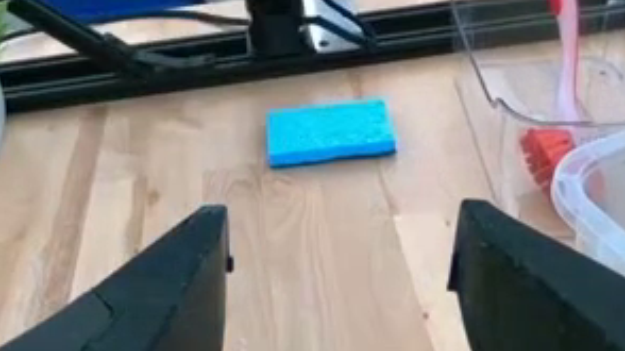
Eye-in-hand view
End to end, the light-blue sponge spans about 0.10 meters.
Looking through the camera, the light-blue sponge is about 0.57 meters away.
